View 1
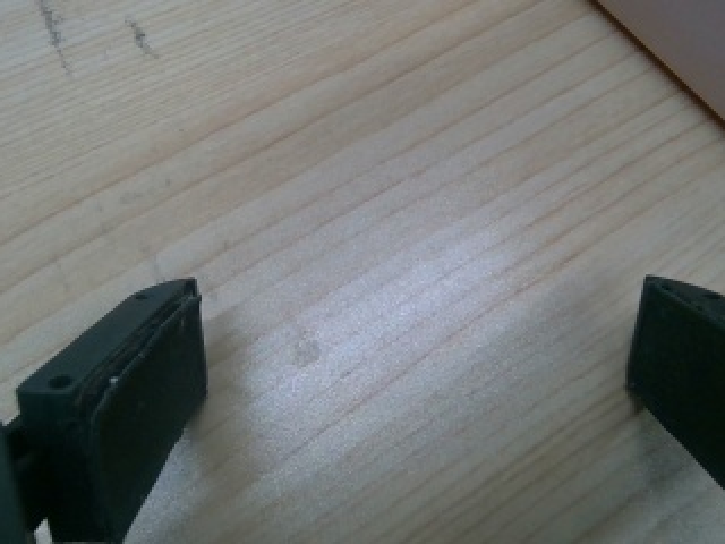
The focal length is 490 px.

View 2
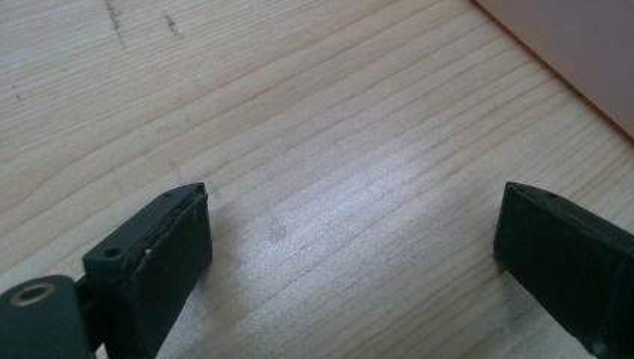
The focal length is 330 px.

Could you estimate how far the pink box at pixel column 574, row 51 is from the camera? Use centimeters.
11.8 cm from the camera.

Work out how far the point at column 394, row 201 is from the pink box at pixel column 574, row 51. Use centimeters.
That's roughly 8.8 cm.

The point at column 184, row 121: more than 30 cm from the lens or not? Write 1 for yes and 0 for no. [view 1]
0

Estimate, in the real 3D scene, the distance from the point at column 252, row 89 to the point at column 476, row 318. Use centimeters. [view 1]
Looks like 8.4 cm.

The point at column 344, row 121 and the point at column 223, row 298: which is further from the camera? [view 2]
The point at column 344, row 121 is the more distant one.

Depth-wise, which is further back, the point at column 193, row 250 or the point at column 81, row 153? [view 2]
The point at column 81, row 153 sits farther back.

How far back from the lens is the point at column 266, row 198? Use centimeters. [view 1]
Approximately 12.0 cm.

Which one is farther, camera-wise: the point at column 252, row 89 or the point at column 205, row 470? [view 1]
The point at column 252, row 89, it's more distant.

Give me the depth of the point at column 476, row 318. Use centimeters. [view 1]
Around 11.0 cm.

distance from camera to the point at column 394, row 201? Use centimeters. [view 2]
Somewhere near 11.1 cm.

